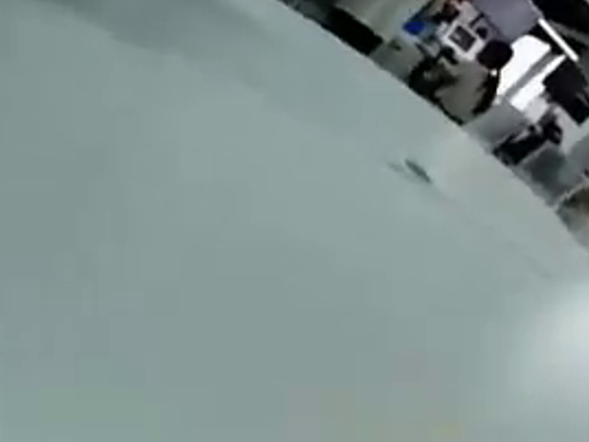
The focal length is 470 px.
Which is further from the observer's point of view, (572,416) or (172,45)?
(172,45)

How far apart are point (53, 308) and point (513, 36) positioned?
3.643 metres

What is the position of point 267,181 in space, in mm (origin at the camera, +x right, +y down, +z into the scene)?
(-18, -25, 289)

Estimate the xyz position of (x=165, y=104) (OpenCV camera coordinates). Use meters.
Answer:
(-0.088, -0.078, 0.293)

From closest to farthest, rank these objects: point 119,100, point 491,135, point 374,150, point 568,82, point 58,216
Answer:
point 58,216 < point 119,100 < point 374,150 < point 491,135 < point 568,82

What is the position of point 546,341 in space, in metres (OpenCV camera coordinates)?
(0.223, 0.105, 0.360)

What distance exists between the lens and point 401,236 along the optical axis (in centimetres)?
34.0

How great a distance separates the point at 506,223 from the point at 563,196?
9.380 feet

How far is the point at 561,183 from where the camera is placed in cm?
292.8

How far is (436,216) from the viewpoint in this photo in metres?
0.427

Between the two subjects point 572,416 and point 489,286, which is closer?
point 572,416

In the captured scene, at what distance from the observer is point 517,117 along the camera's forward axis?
8.671 ft

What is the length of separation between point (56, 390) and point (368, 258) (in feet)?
0.673

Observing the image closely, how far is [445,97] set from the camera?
2.727 m

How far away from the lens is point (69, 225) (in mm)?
173

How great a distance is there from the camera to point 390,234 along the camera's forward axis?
1.099 feet

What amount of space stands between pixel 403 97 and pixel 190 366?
0.772 meters

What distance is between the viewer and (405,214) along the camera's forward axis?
38.1 cm

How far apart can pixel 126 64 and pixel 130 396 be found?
0.248m

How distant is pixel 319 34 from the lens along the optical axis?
856 millimetres

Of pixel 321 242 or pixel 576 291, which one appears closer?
pixel 321 242

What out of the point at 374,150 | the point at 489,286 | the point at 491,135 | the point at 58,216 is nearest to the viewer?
the point at 58,216

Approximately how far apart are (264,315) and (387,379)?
0.217 ft
